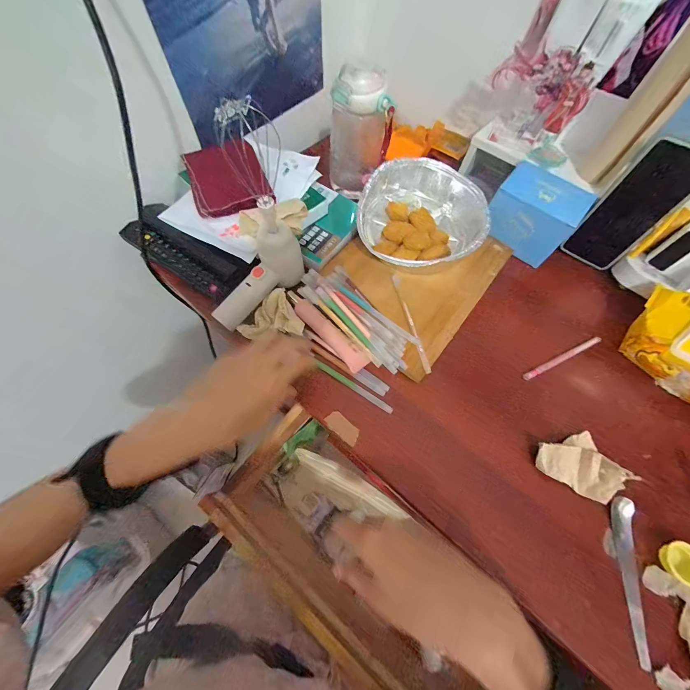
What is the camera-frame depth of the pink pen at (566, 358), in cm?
40.9
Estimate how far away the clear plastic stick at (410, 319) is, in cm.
40.1
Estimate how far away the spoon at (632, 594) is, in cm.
30.5
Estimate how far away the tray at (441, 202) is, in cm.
44.6
